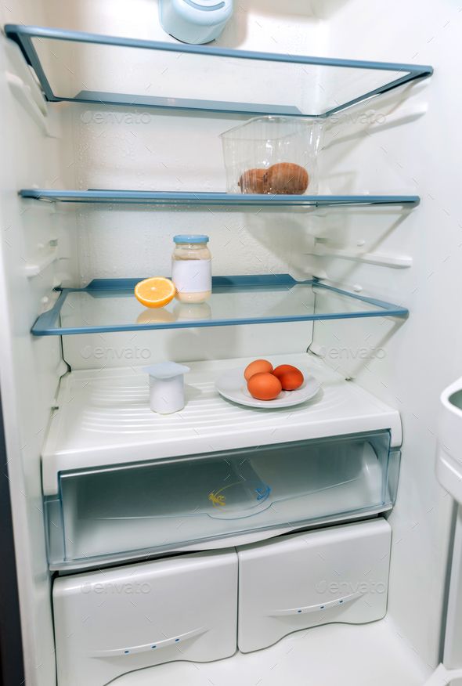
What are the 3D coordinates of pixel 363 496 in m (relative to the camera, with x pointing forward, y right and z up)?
(1.28, 0.33, -0.39)

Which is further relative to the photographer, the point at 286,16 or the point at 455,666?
the point at 286,16

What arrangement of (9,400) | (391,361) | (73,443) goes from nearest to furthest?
(9,400), (73,443), (391,361)

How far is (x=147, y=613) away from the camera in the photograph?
1.11 m

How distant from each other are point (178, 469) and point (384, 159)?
2.91 feet

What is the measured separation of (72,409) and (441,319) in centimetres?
87

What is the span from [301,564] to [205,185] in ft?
3.46

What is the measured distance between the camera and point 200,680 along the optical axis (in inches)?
44.8

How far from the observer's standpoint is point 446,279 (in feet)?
3.45

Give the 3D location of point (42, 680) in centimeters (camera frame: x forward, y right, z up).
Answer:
(97, -36, -64)

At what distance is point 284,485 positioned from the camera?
126 centimetres

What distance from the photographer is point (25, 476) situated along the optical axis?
2.90ft

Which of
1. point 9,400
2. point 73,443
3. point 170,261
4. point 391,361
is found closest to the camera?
point 9,400

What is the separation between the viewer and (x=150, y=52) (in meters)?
1.39

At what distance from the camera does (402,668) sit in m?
1.16

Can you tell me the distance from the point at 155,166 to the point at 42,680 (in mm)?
1246

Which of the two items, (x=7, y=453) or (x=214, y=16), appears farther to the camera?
(x=214, y=16)

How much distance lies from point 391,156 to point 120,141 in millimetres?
725

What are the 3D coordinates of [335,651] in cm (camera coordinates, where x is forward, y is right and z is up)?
(121, 25, -73)

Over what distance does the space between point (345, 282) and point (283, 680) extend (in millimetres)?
1009

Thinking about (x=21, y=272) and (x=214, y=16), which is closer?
(x=21, y=272)

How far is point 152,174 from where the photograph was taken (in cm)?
145

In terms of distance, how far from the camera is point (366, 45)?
4.19 ft
